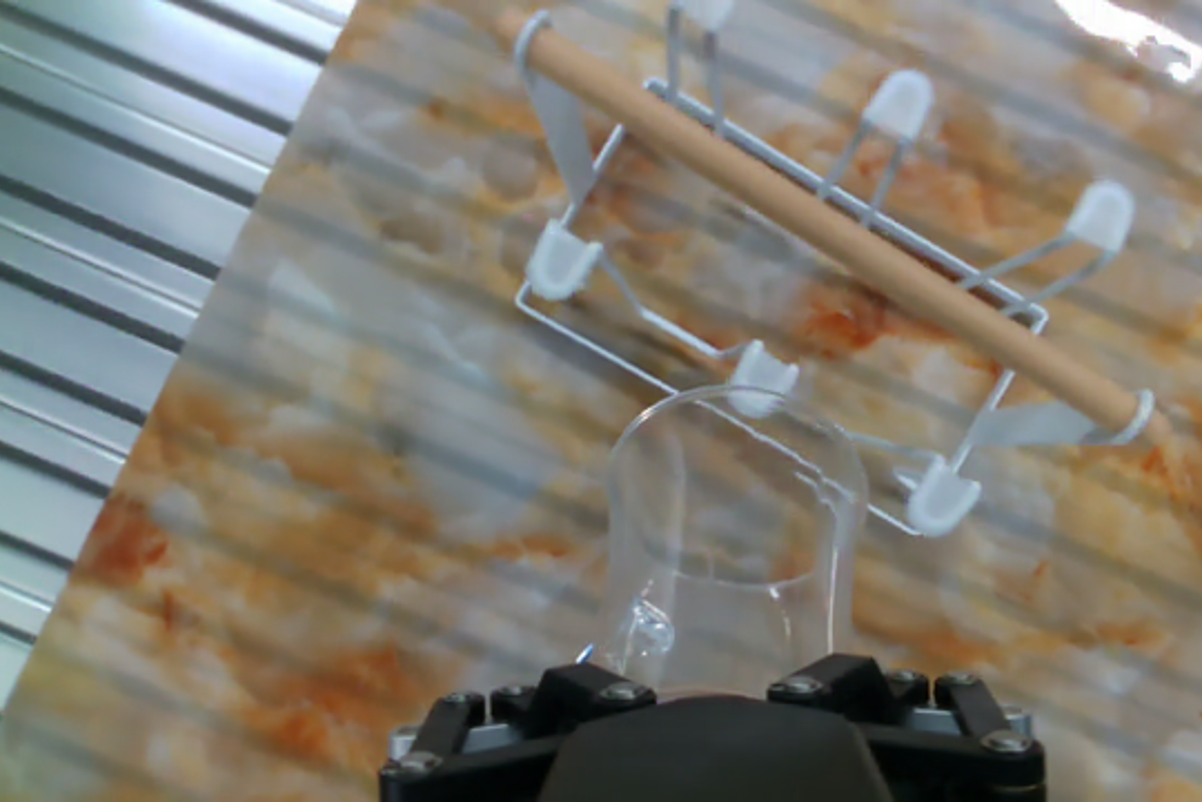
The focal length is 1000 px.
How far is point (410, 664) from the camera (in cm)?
50.0
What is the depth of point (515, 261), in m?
0.510
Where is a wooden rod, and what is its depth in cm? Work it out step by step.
Pixel: (677, 137)
Endpoints: (530, 44), (1130, 421)
Apparent span = sqrt((1130 - 530)^2 + (421 - 44)^2) = 709 px
Real span ≈ 22.7 cm
Distance = focal length * real span / apparent span = 1000 * 22.7 / 709 = 32.0 cm
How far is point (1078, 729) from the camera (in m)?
0.515
